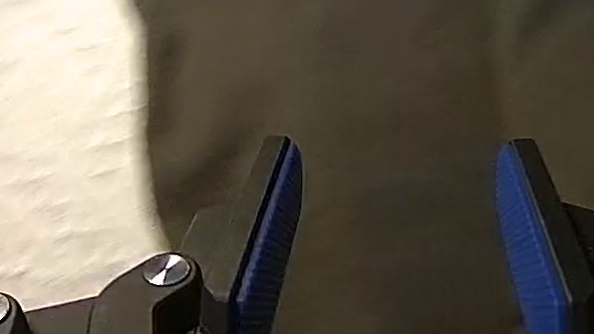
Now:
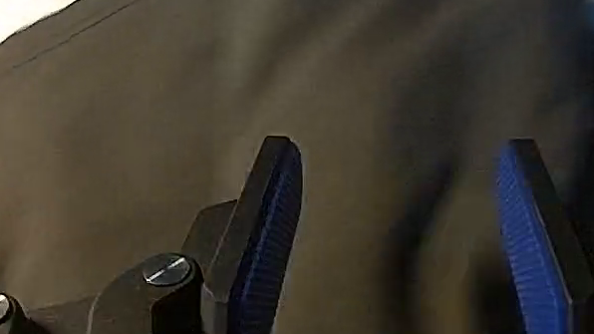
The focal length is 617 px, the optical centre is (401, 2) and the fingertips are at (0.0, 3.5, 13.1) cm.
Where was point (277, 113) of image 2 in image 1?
[548, 56]
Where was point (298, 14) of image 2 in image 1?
out of view
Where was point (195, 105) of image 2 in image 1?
[457, 38]
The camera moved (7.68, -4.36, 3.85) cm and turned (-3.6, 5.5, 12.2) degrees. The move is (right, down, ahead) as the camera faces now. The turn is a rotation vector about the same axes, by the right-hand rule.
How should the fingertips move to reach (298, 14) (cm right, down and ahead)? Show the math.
Same point in image 1: out of view, so can't triangulate
Depth by eye ≈ 21.8 cm
Right of the camera = (x - centre x) · depth / focal length = (298 - 401) · 21.8 / 617 = -3.6 cm
Down from the camera = (y - centre y) · depth / focal length = (14 - 2) · 21.8 / 617 = 0.4 cm
Offset = (right, down, depth) - fingertips = (-3.6, 0.4, 21.8) - (0.0, 3.5, 13.1) = (-3.6, -3.1, 8.7) cm
Between the fingers? no
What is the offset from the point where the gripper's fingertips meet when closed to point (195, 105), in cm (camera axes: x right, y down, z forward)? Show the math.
Same point in image 1: (457, 38)
Lens distortion: small
Corrected for the turn = (457, 38) rotated by (3.6, -5.5, -12.2) degrees = (400, -7)
Disparity in x = 400 - 195 = 205 px
Pixels from centre = 400 - 401 = -1 px
Depth = (focal length · move right - pixels from centre · move ahead) / disparity = (617 · 7.68 - (-1) · 3.85) / 205 = (4738.56 - (-3.85)) / 205 = 4742.41 / 205 = 23.1 cm
Right of the camera ≈ -8.1 cm
Down from the camera ≈ 4.0 cm
Offset = (right, down, depth) - fingertips = (-8.1, 4.0, 23.1) - (0.0, 3.5, 13.1) = (-8.1, 0.5, 10.0) cm
Between the fingers? no
